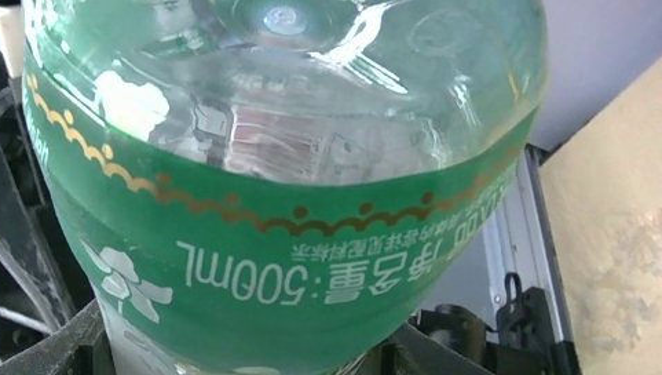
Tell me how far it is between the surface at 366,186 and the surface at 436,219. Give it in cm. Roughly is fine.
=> Measured in 3D, the distance from the surface at 366,186 to the surface at 436,219 is 1 cm.
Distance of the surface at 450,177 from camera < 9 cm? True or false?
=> true
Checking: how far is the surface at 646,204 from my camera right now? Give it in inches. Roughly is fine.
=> Looking through the camera, the surface at 646,204 is about 23 in away.
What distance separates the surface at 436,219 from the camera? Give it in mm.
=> Relative to the camera, the surface at 436,219 sits at a depth of 72 mm.
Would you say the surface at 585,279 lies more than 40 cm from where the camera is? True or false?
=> true
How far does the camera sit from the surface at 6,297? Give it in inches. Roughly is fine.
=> From where the picture was taken, the surface at 6,297 is about 7 in away.
